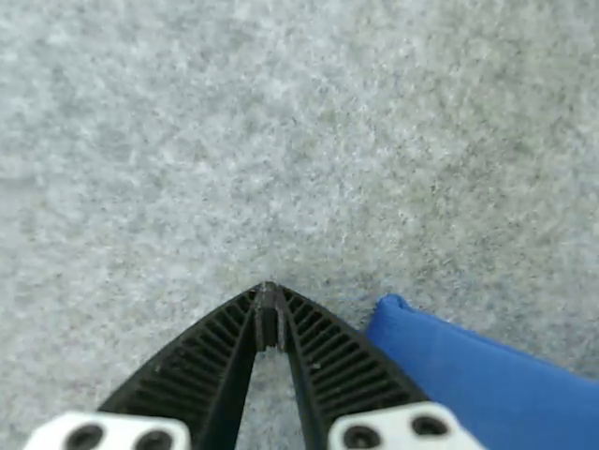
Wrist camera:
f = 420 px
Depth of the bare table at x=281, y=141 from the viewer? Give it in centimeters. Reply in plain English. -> The camera is separated from the bare table at x=281, y=141 by 11.5cm.
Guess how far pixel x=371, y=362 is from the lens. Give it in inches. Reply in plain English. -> From where the picture was taken, pixel x=371, y=362 is about 3.6in away.
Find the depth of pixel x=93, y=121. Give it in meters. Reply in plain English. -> In camera coordinates, pixel x=93, y=121 has a depth of 0.111m.
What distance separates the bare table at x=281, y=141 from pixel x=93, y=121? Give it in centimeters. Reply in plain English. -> A straight line from the bare table at x=281, y=141 to pixel x=93, y=121 would be 4.9cm long.
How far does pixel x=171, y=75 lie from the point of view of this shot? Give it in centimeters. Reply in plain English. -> From where the picture was taken, pixel x=171, y=75 is about 11.1cm away.
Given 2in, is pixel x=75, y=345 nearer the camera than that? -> No.
